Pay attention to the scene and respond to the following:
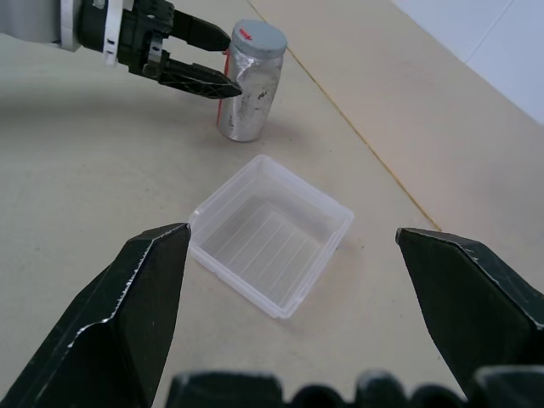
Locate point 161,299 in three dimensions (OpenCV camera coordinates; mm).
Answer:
(-25, 23, 78)

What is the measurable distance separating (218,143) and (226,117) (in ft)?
0.09

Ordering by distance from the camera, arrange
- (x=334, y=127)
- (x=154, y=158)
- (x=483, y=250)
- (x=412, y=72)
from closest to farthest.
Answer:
1. (x=483, y=250)
2. (x=154, y=158)
3. (x=334, y=127)
4. (x=412, y=72)

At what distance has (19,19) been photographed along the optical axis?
24.6 centimetres

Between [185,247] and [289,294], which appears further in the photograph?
[289,294]

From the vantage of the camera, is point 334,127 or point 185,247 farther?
point 334,127

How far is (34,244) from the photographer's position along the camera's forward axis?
0.785 ft

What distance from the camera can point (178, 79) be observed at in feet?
0.95

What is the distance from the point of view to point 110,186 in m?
0.29

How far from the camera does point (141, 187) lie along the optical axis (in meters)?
0.29

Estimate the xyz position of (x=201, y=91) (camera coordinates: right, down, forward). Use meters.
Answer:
(-0.060, -0.100, 0.300)

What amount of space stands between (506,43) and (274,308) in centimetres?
62.5

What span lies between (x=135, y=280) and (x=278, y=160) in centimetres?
30.1

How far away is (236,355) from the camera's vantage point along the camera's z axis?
22.7 centimetres

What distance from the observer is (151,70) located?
0.28 meters

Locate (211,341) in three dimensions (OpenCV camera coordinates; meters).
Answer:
(-0.039, 0.095, 0.229)

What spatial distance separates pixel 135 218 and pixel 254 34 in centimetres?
18.8

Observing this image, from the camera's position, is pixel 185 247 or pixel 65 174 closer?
pixel 185 247

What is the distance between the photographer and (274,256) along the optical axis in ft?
0.94

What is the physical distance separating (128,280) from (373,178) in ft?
1.13

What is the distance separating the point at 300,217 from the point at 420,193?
157mm

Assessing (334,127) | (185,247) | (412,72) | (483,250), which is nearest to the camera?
(483,250)

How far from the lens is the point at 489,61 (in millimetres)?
599
